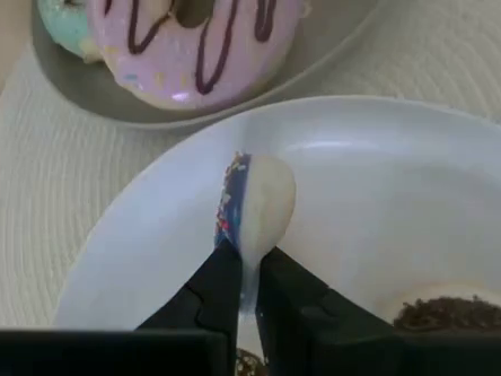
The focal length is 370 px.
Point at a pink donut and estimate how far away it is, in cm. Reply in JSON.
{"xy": [189, 68], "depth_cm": 13.5}
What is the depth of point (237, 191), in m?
0.100
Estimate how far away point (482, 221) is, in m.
0.113
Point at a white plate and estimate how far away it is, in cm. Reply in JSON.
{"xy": [434, 199], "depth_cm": 12.0}
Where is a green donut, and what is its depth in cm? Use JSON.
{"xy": [63, 17], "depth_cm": 17.0}
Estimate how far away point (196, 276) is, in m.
0.081
